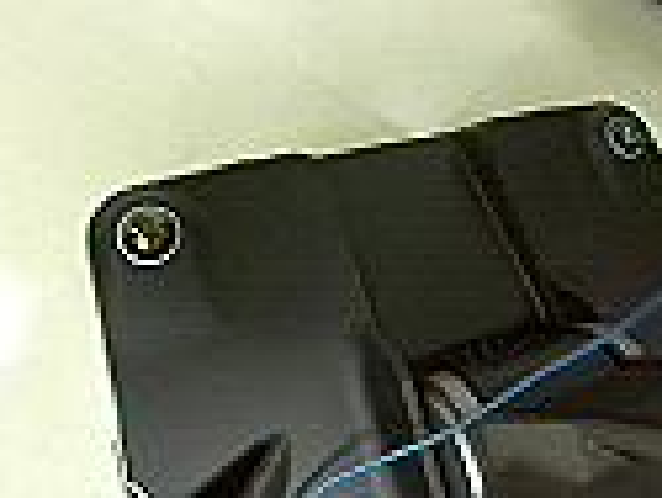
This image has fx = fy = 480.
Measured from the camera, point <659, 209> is 21.0 inches away.
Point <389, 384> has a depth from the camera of 15.7 inches.
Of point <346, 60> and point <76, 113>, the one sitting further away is point <346, 60>.
